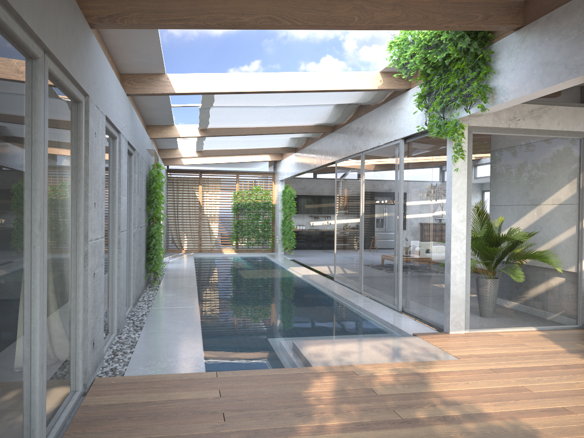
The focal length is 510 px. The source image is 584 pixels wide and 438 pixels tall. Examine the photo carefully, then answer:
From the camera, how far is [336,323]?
290 inches

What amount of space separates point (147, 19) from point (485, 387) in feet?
14.3

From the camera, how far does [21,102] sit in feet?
9.01

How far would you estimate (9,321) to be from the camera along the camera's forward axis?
2603 millimetres

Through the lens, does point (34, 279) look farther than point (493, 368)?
No

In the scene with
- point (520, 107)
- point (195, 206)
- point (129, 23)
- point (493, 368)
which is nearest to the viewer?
point (129, 23)

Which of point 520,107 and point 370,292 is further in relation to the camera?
point 370,292

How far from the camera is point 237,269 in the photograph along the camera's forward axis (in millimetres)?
14168

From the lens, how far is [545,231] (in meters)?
6.75

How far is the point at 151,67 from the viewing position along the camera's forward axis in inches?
260

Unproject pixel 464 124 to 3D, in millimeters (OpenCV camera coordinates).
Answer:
(2037, -1114, 5971)

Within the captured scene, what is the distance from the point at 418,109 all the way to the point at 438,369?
12.1 ft

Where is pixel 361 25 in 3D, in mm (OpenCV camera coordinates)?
(651, -1820, 4755)

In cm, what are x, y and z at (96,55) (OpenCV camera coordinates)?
(-174, -145, 450)

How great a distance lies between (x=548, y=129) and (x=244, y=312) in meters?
5.12

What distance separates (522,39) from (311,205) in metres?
16.4

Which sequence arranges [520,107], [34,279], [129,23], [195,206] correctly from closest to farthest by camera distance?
[34,279] → [129,23] → [520,107] → [195,206]

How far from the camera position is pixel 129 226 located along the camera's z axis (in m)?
7.74

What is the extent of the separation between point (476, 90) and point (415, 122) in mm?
1905

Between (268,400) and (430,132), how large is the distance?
14.2 ft

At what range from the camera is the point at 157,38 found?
5531 mm

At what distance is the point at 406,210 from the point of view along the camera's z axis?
7.98m

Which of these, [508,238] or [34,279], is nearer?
[34,279]
